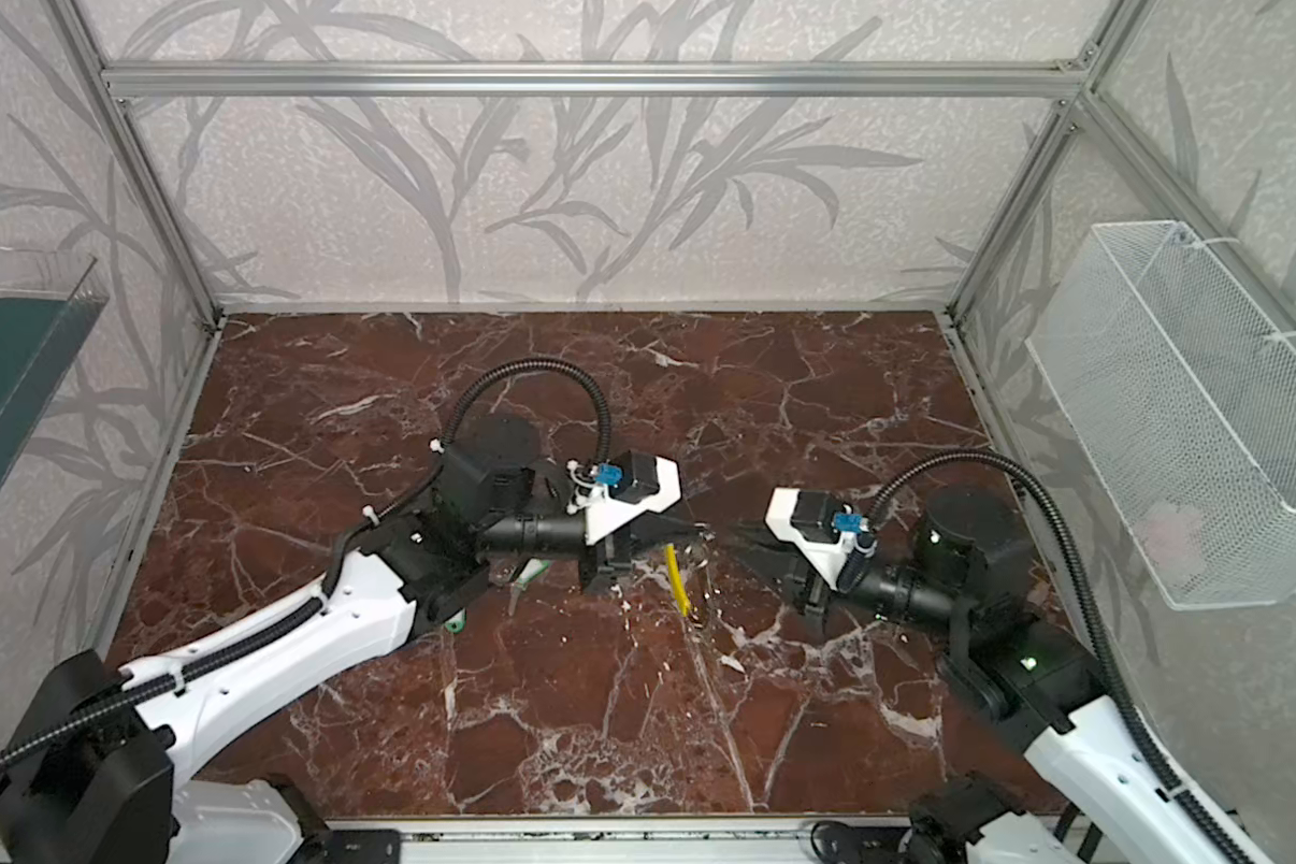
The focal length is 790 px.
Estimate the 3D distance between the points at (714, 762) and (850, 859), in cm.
14.8
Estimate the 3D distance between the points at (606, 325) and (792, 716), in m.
0.608
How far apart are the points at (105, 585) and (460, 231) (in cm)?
66.6
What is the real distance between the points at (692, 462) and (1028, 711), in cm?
57.0
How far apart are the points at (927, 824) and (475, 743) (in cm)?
43.2
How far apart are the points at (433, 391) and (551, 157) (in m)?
0.368
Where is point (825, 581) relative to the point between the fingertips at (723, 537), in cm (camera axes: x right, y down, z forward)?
6.3, 1.9, -7.9
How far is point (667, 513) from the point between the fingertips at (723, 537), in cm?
12.8
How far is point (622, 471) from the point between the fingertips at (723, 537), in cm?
17.3
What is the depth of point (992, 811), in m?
0.656
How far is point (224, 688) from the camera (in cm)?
45.6
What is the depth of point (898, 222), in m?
1.175
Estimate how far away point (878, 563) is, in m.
0.622
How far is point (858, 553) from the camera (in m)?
0.584
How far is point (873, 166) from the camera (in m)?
1.093
